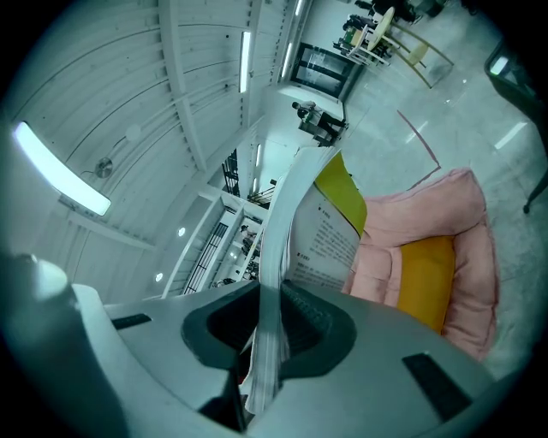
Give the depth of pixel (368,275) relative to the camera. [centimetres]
43.5 cm

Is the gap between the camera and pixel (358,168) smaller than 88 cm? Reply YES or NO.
NO

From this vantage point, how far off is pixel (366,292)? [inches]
16.2 in

